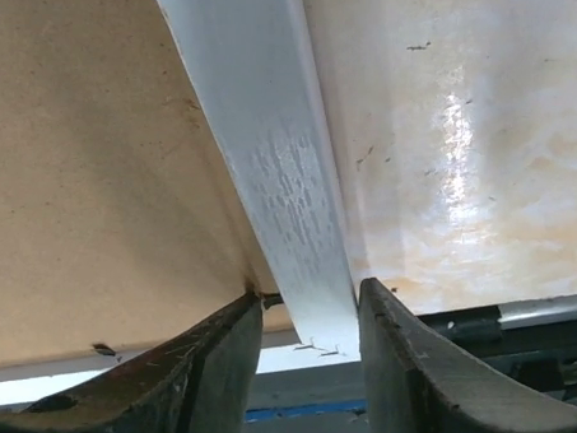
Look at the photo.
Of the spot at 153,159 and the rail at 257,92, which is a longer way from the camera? I think the spot at 153,159.
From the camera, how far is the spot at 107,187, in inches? The depth is 5.1 inches.
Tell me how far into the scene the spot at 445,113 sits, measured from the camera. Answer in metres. Its depth is about 0.122 metres.
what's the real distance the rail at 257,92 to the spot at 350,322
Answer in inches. roughly 3.0 inches
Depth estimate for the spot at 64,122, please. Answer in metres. Roughly 0.115 metres from the viewpoint.
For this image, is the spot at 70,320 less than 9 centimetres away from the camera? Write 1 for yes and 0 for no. 0
